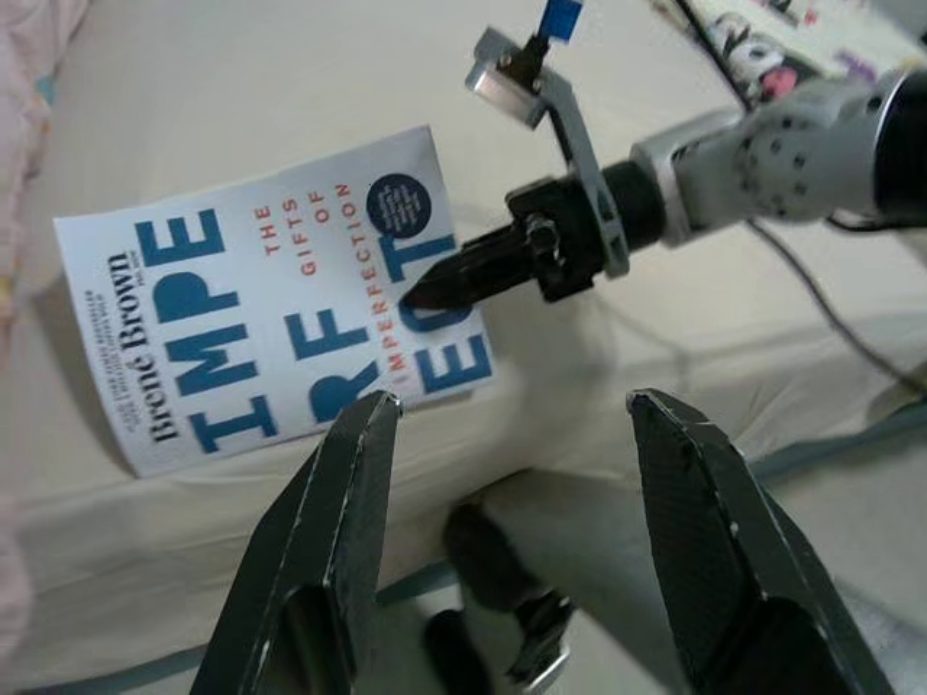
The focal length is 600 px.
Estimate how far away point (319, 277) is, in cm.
30.6
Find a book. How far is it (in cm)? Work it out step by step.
Pixel: (239, 312)
Edges: (85, 352), (434, 261)
Span in the image = sqrt((434 - 85)^2 + (352 - 261)^2) = 361 px
Real span: about 17.5 cm
Distance = focal length * real span / span in the image = 600 * 17.5 / 361 = 29.1 cm
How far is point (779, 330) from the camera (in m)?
0.419
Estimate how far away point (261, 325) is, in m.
0.298
